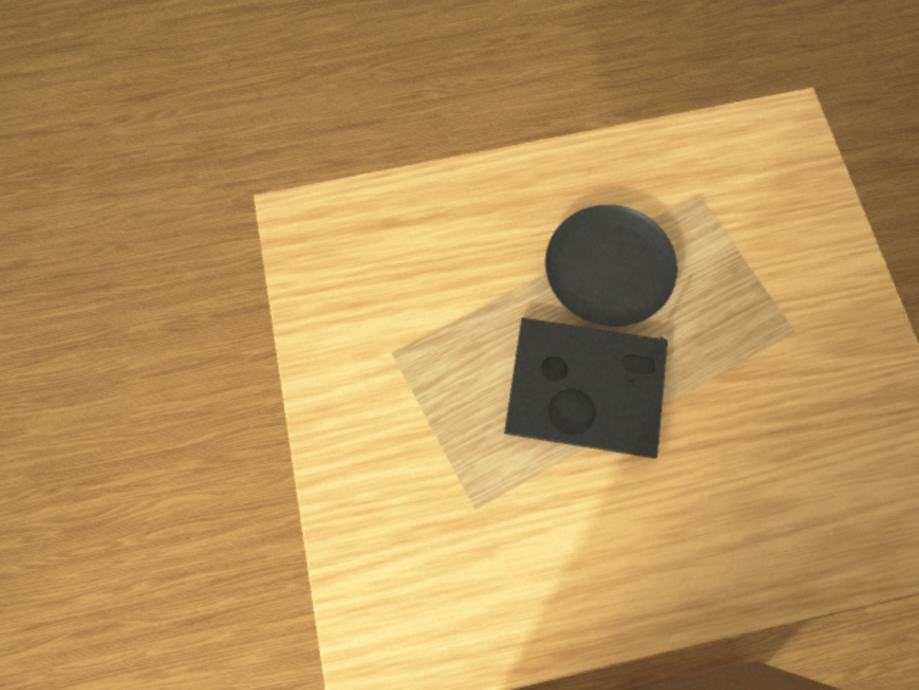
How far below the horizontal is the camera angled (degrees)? 73
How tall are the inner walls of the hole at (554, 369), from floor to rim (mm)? 10
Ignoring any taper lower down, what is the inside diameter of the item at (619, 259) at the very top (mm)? 161
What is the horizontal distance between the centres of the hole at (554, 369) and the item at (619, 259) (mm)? 152
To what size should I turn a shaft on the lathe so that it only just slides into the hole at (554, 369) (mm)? 32
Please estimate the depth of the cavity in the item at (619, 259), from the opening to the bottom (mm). 11
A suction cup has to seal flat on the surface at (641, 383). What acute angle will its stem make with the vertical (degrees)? 1
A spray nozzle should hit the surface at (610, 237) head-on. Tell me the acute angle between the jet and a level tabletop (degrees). 90
